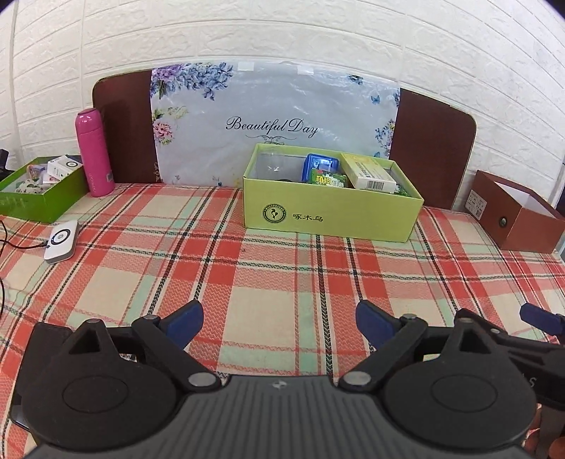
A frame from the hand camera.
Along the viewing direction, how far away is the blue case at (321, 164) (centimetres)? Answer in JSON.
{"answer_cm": 44.2}
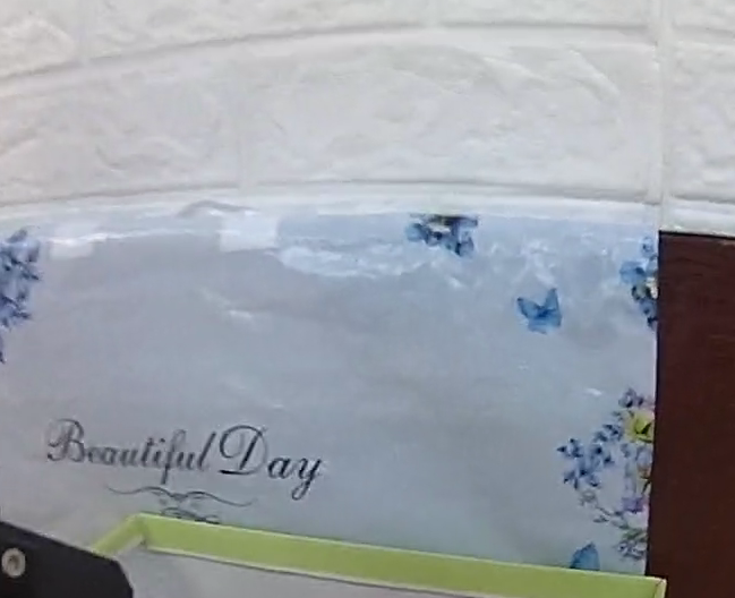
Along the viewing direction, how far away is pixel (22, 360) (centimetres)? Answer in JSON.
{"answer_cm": 45.1}
